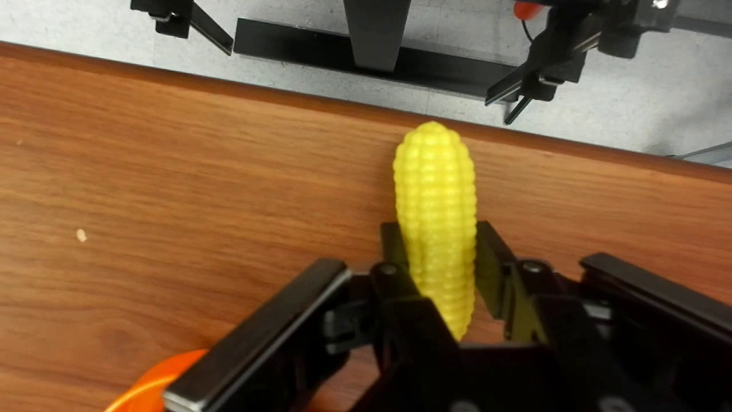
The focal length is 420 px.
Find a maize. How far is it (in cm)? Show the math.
Pixel: (433, 163)
Edge pixels: (402, 233), (475, 228)
Apparent span = sqrt((475 - 402)^2 + (233 - 228)^2) = 73 px
Physical span: about 2.7 cm
Distance = focal length * physical span / apparent span = 420 * 2.7 / 73 = 15.5 cm
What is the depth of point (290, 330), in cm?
9.8
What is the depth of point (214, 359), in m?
0.088
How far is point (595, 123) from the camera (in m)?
0.937
